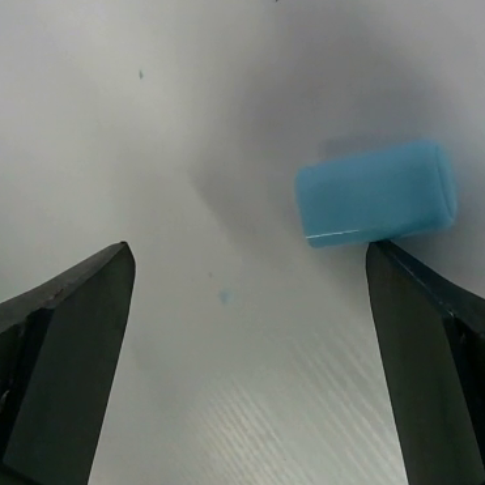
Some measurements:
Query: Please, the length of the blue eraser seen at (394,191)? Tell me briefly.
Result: Roughly 4.1 cm at its longest.
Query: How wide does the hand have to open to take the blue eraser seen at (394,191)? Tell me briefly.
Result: About 2.3 cm.
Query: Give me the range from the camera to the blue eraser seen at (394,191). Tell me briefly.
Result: Its depth is about 13.1 cm.
